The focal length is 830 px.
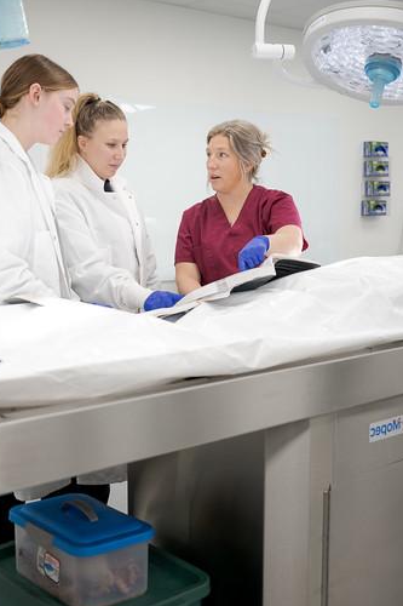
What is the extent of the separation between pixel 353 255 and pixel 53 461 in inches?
221

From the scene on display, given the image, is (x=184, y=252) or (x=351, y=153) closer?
(x=184, y=252)

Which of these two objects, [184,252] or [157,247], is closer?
[184,252]

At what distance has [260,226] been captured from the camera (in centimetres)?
281

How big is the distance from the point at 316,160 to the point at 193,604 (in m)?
4.90

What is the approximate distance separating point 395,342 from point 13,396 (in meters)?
0.90

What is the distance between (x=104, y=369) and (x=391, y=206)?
5.96m

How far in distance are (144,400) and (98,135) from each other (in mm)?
1451

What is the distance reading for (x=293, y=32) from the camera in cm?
623

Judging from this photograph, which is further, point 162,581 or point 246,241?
point 246,241

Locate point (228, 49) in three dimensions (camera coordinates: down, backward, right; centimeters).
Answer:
(-172, -565, 18)

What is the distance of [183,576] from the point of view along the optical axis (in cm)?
170

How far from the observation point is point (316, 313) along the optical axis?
166 cm

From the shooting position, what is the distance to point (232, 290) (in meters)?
1.81

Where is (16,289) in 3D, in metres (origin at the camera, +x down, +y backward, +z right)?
(-0.03, -1.97, -0.44)

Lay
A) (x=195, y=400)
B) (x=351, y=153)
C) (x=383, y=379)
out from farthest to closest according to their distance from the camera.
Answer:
1. (x=351, y=153)
2. (x=383, y=379)
3. (x=195, y=400)

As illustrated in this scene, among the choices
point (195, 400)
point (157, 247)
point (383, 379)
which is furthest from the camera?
point (157, 247)

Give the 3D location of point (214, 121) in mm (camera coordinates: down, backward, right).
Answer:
(-1211, -5558, 88)

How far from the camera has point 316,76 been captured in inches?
76.8

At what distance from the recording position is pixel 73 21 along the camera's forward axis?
479 centimetres

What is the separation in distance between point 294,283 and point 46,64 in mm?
933

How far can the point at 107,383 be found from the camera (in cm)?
127

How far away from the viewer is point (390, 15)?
1555 mm
